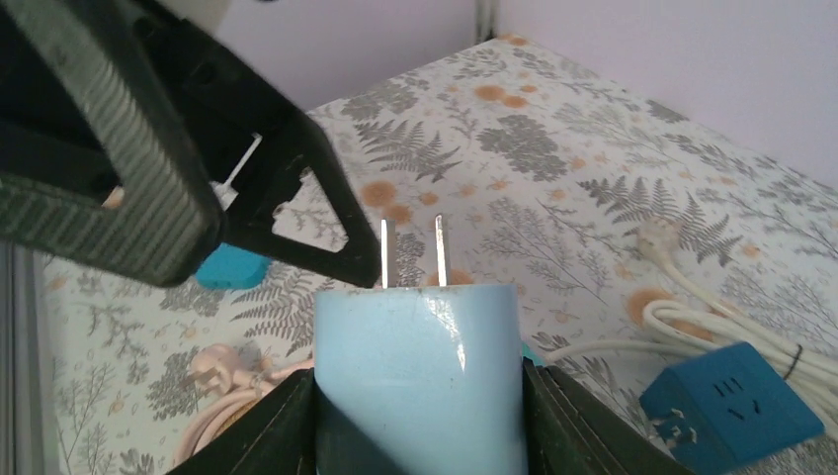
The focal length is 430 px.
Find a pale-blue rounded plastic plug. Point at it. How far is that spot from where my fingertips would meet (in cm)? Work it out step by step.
Where the fingertips would meet: at (429, 392), depth ≈ 9.5 cm
Pale-blue rounded plastic plug: at (420, 375), depth ≈ 7.3 cm
Forward = object depth - fingertip depth = 7.3 - 9.5 = -2.2 cm
Right of the fingertips ≈ -0.2 cm
Down from the fingertips ≈ -1.1 cm
Total distance = sqrt(forward^2 + right^2 + down^2) = sqrt((-2.2)^2 + (-0.2)^2 + (-1.1)^2) = 2.5 cm
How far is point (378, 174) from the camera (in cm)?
48.5
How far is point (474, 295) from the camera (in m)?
0.076
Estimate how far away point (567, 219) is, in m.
0.424
